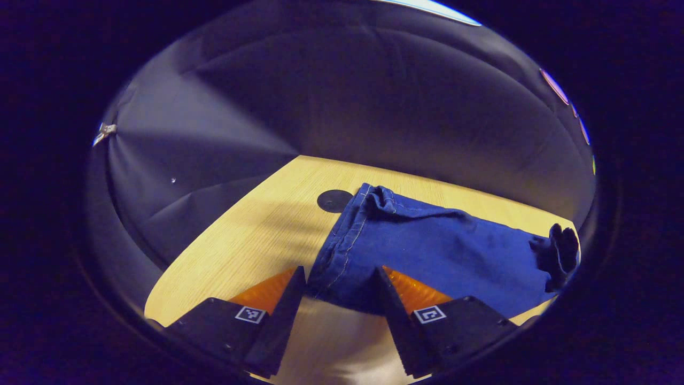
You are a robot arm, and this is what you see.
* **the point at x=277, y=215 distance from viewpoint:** 19 centimetres
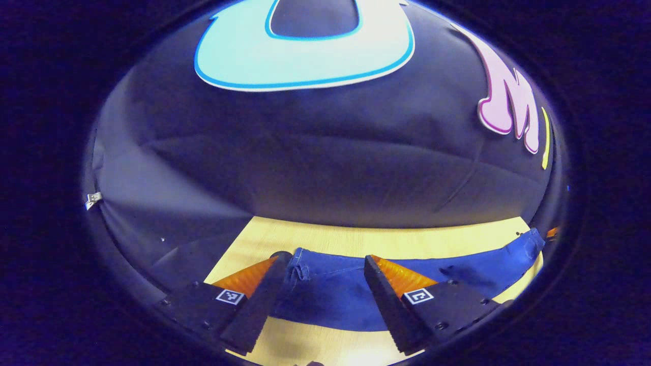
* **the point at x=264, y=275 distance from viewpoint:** 10 centimetres
